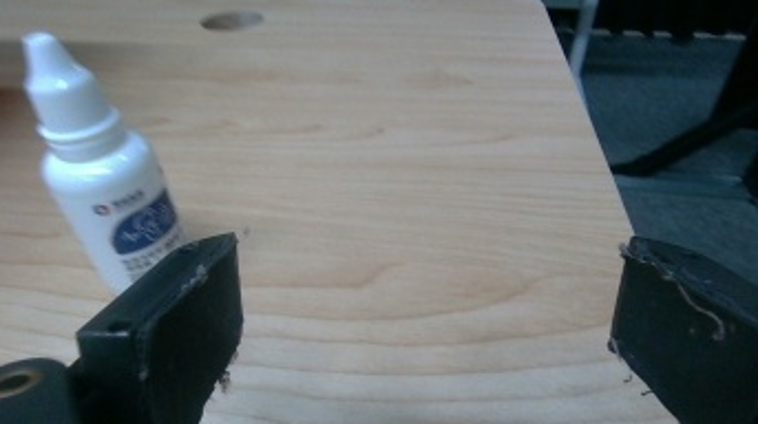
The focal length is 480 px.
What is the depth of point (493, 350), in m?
0.149
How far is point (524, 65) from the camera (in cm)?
31.2
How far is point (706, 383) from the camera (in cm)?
7.3
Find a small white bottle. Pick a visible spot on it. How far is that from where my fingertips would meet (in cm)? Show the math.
Where the fingertips would meet: at (417, 268), depth ≈ 11.2 cm
Small white bottle: at (102, 171), depth ≈ 13.4 cm
Ahead = object depth - fingertip depth = 13.4 - 11.2 = 2.2 cm
Right of the fingertips ≈ -8.7 cm
Down from the fingertips ≈ -2.6 cm
Total distance = sqrt(ahead^2 + right^2 + down^2) = sqrt(2.2^2 + (-8.7)^2 + (-2.6)^2) = 9.3 cm
